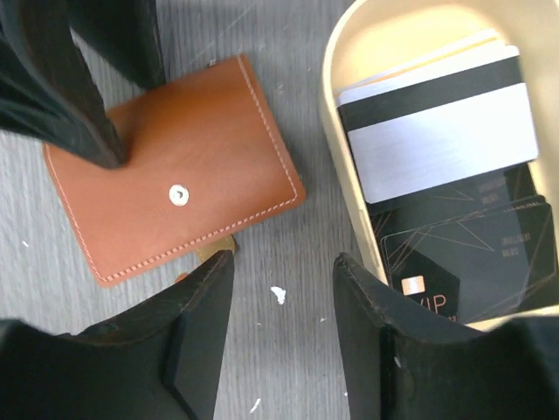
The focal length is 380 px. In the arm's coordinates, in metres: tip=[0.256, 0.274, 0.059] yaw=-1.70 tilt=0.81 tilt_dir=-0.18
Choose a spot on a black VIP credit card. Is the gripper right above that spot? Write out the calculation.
Black VIP credit card: at (473, 266)
Where the gripper would land: (277, 242)
Gap right in the image ≈ 0.097 m
Gap up in the image ≈ -0.011 m
Image right, in the arm's axes = (cos(yaw), sin(yaw)) = (cos(-1.70), sin(-1.70)) = (-0.129, -0.992)
Image up, in the arm's axes = (-sin(yaw), cos(yaw)) = (0.992, -0.129)
Move = gap right × image right + gap up × image up = 0.097 × (-0.129, -0.992) + (-0.011) × (0.992, -0.129) = (-0.023, -0.095) m
Goal = tip + move = (0.256, 0.274) + (-0.023, -0.095) = (0.233, 0.179) m
Length of the move = √((-0.023)² + (-0.095)²) = 0.098 m
Lined up (within 0.02 m)? 0.098 ≥ 0.02, so no
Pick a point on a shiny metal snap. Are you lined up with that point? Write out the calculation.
Shiny metal snap: at (177, 192)
Where the gripper would land: (277, 242)
Gap right in the image ≈ -0.045 m
Gap up in the image ≈ 0.027 m
Image right, in the arm's axes = (cos(yaw), sin(yaw)) = (cos(-1.70), sin(-1.70)) = (-0.129, -0.992)
Image up, in the arm's axes = (-sin(yaw), cos(yaw)) = (0.992, -0.129)
Move = gap right × image right + gap up × image up = -0.045 × (-0.129, -0.992) + 0.027 × (0.992, -0.129) = (0.033, 0.041) m
Goal = tip + move = (0.256, 0.274) + (0.033, 0.041) = (0.289, 0.315) m
Length of the move = √(0.033² + 0.041²) = 0.053 m
Lined up (within 0.02 m)? 0.053 ≥ 0.02, so no
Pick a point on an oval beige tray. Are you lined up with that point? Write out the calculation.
Oval beige tray: at (389, 31)
Where the gripper would land: (277, 242)
Gap right in the image ≈ 0.053 m
Gap up in the image ≈ 0.103 m
Image right, in the arm's axes = (cos(yaw), sin(yaw)) = (cos(-1.70), sin(-1.70)) = (-0.129, -0.992)
Image up, in the arm's axes = (-sin(yaw), cos(yaw)) = (0.992, -0.129)
Move = gap right × image right + gap up × image up = 0.053 × (-0.129, -0.992) + 0.103 × (0.992, -0.129) = (0.095, -0.066) m
Goal = tip + move = (0.256, 0.274) + (0.095, -0.066) = (0.351, 0.208) m
Length of the move = √(0.095² + (-0.066)²) = 0.116 m
Lined up (within 0.02 m)? 0.116 ≥ 0.02, so no
